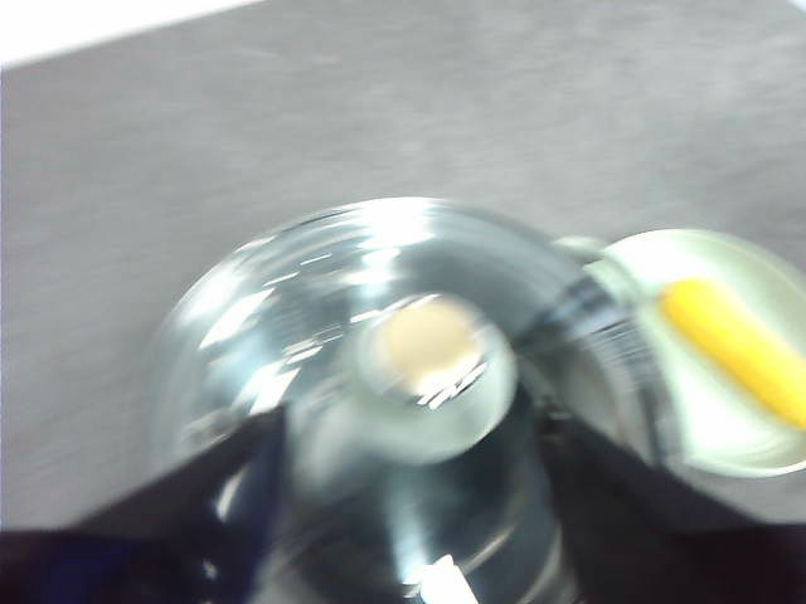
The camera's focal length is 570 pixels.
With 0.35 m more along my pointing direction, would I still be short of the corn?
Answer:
No
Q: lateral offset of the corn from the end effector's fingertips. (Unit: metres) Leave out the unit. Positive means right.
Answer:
0.252
